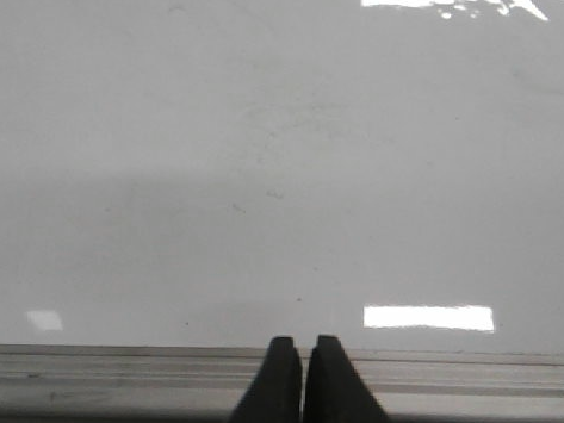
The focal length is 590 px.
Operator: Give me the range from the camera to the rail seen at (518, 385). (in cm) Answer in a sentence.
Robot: The distance between the lens and the rail seen at (518, 385) is 17.0 centimetres.
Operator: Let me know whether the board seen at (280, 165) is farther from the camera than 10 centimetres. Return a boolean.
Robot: True
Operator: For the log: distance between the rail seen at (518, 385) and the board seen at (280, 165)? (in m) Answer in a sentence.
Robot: As the crow flies, the rail seen at (518, 385) to the board seen at (280, 165) is 0.096 metres.
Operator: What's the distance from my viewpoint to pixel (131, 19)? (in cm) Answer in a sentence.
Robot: Relative to the camera, pixel (131, 19) sits at a depth of 19.1 centimetres.
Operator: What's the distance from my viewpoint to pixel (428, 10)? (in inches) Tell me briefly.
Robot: From the lens, pixel (428, 10) is about 7.2 inches away.
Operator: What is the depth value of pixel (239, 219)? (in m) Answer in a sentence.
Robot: Relative to the camera, pixel (239, 219) sits at a depth of 0.183 metres.
